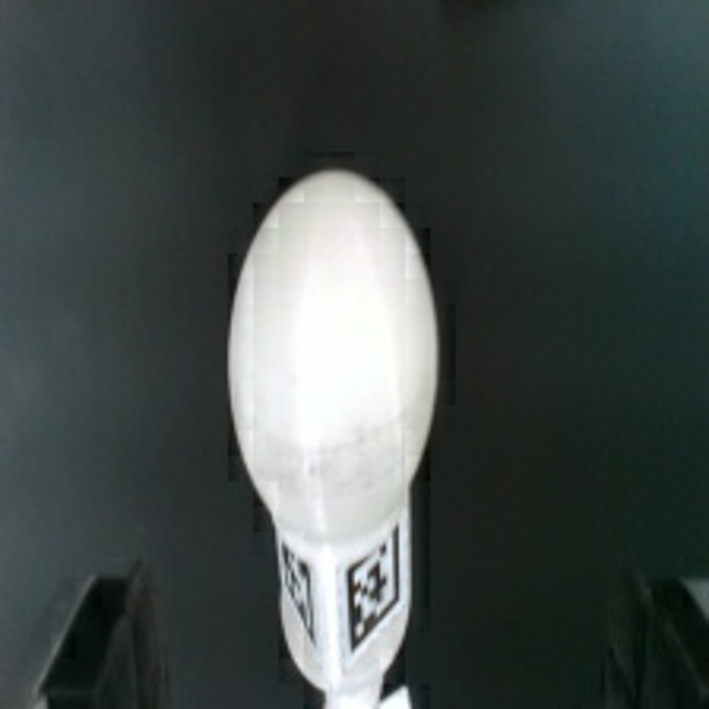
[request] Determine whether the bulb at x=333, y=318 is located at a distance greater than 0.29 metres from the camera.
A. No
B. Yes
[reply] A
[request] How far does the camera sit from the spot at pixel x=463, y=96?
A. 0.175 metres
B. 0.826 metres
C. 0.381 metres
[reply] A
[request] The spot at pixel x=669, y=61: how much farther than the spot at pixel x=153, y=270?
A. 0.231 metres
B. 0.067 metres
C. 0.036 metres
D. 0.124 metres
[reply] C
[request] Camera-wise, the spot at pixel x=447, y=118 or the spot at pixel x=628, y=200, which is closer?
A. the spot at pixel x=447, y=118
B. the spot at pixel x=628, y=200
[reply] A
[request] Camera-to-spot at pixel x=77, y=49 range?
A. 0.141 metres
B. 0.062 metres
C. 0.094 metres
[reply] A
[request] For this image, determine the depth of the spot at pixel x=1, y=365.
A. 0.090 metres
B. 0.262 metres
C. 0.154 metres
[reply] C
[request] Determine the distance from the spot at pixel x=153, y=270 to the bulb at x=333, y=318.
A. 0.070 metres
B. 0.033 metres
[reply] A
